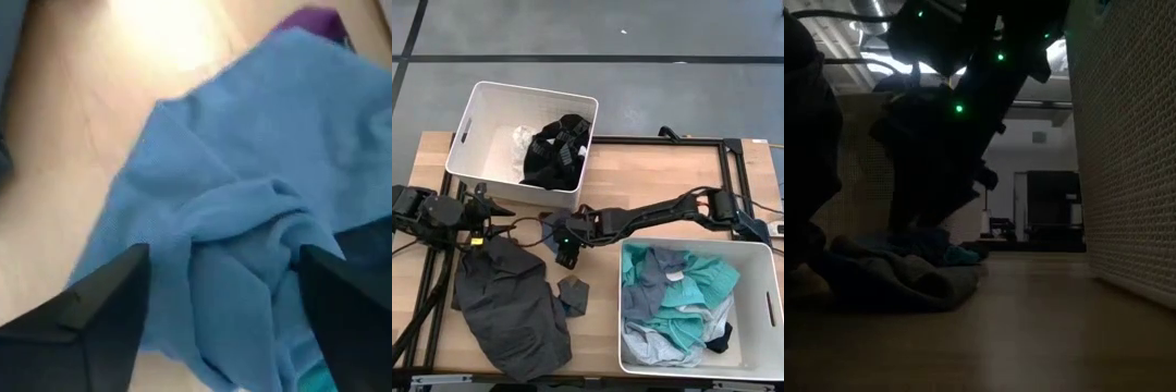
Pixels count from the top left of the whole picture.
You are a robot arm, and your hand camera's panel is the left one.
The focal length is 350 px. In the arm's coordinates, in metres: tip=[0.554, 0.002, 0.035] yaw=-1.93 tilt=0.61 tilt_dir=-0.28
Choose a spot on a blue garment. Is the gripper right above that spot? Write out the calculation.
Blue garment: at (283, 186)
Where the gripper would land: (227, 255)
Error right in the picture ≈ 0.019 m
Error up in the picture ≈ 0.023 m
Picture right, in the arm's axes = (cos(yaw), sin(yaw)) = (cos(-1.93), sin(-1.93)) = (-0.352, -0.936)
Picture up, in the arm's axes = (-sin(yaw), cos(yaw)) = (0.936, -0.352)
Move = error right × picture right + error up × picture up = 0.019 × (-0.352, -0.936) + 0.023 × (0.936, -0.352) = (0.015, -0.026) m
New position = tip + move = (0.554, 0.002) + (0.015, -0.026) = (0.569, -0.024) m
Length of the move = √(0.015² + (-0.026)²) = 0.030 m
Lined up (within 0.02 m)? 0.030 ≥ 0.02, so no
